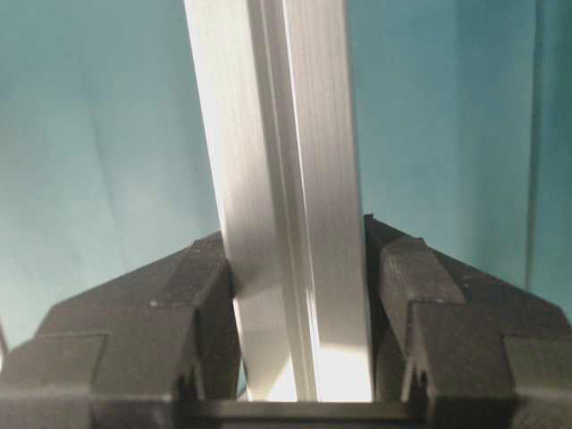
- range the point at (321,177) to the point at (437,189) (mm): 351
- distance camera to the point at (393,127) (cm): 43.5
